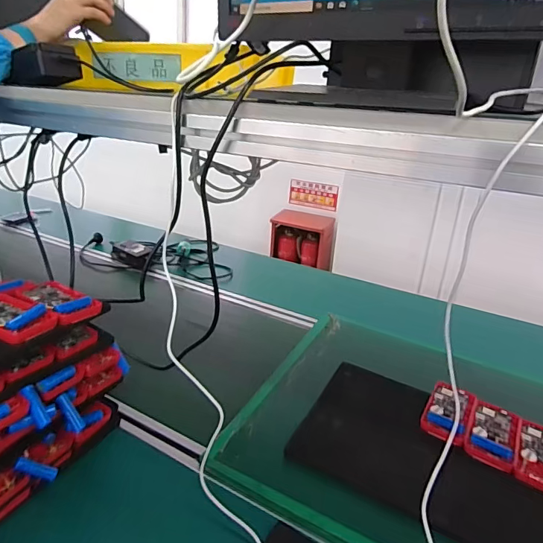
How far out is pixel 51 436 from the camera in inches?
21.94

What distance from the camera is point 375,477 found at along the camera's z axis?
0.600 metres

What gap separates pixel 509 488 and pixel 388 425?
16.2cm

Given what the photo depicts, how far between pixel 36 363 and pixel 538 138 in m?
0.569

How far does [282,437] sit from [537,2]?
0.586 metres

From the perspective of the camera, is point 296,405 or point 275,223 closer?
point 296,405

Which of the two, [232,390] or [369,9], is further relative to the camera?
[232,390]

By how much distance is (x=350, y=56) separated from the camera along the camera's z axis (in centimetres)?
45.6

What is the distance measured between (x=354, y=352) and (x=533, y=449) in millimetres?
302

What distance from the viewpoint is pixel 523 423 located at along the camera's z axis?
2.278 ft

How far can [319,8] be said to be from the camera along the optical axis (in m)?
0.426

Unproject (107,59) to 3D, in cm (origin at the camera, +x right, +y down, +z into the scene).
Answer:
(-29.7, -38.3, 70.3)

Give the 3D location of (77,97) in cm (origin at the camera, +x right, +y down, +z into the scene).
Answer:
(-31.0, -27.8, 62.2)

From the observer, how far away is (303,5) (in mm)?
429

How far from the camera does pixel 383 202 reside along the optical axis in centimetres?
195.7

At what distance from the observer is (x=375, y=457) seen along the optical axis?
626 mm

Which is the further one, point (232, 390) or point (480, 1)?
point (232, 390)

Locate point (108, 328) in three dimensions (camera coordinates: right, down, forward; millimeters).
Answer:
(-414, 136, 1038)

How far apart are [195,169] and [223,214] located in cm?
169.9

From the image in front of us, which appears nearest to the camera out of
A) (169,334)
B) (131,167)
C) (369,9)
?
(369,9)

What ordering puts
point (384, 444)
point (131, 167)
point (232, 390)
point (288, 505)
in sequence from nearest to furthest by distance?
point (288, 505)
point (384, 444)
point (232, 390)
point (131, 167)

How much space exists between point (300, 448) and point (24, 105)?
0.653 m

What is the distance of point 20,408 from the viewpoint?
46.7 cm
